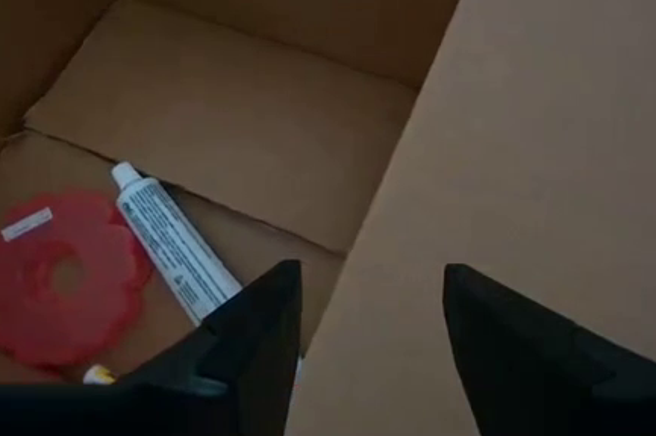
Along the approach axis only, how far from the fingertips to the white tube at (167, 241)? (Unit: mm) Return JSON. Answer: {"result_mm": 202}
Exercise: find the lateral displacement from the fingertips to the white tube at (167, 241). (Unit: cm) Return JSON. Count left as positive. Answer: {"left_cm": 11.9}
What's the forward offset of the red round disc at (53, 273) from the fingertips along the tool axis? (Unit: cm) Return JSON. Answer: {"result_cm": 20.3}
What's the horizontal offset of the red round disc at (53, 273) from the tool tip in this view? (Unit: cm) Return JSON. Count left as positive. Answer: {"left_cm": 20.2}
